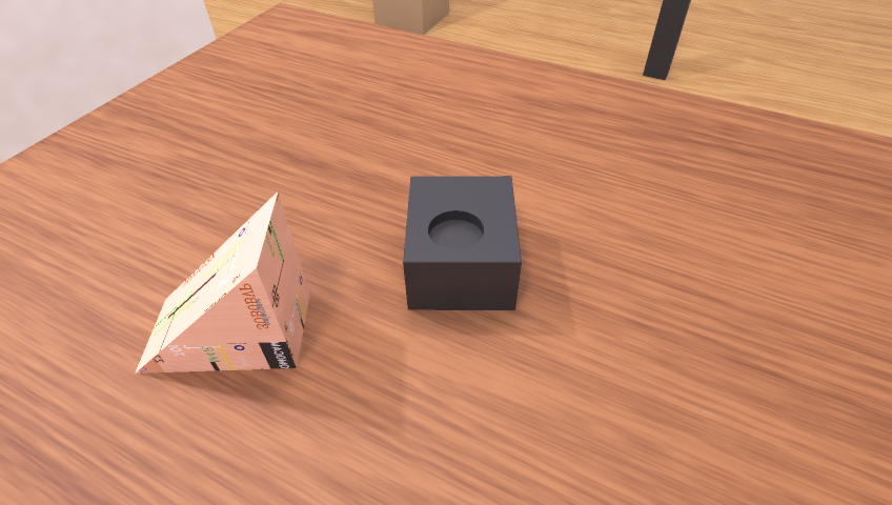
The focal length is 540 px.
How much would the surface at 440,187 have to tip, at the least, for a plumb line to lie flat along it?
~90°
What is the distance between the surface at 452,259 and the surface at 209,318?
~123mm
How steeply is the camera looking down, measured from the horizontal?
~47°
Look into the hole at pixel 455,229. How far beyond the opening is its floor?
~7mm
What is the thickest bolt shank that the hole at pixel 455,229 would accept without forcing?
~32mm
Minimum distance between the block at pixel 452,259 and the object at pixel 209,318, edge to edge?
~59mm
